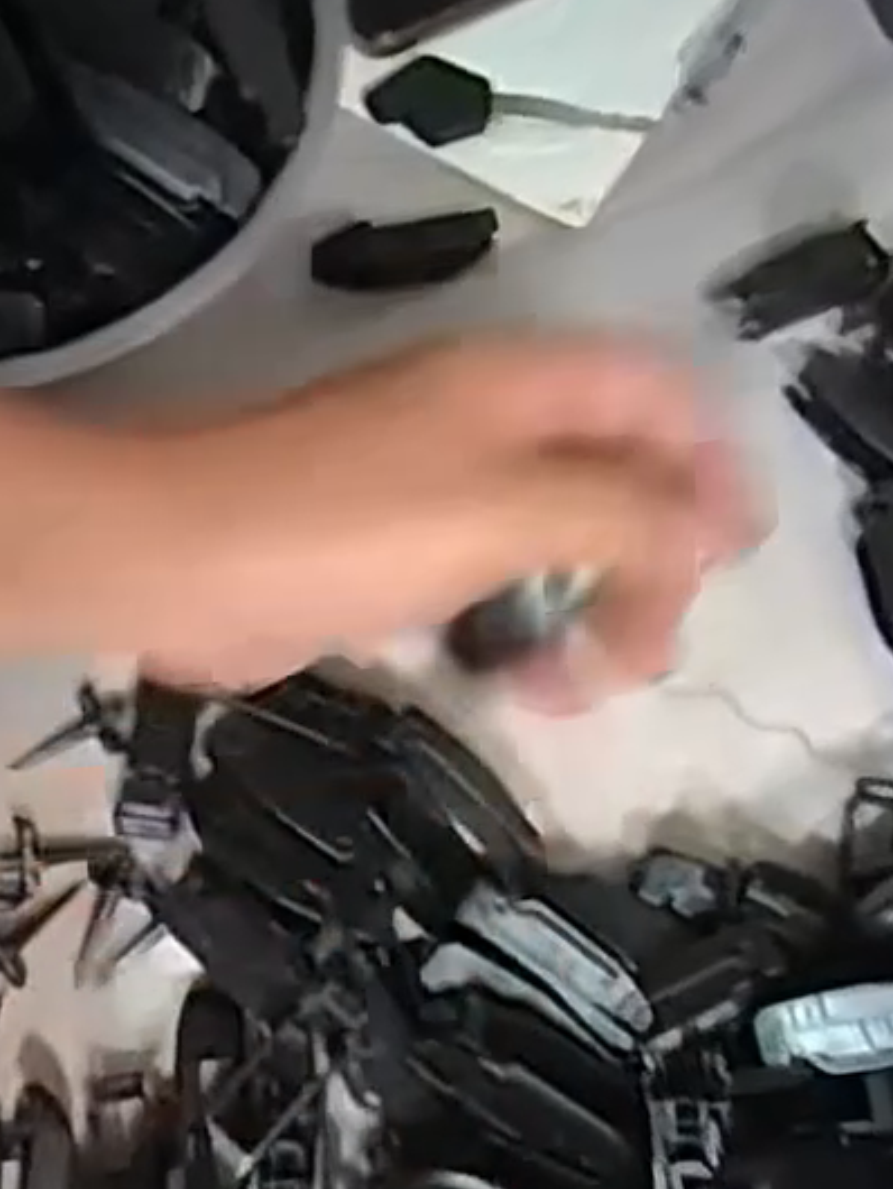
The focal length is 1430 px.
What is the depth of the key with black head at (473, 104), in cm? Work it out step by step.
Edges: (399, 66), (643, 137)
True size: about 7.4 cm
Size in pixels = sqrt((643 - 399)^2 + (137 - 66)^2) = 254 px
Depth = focal length * true size / size in pixels = 1430 * 7.4 / 254 = 41.7 cm
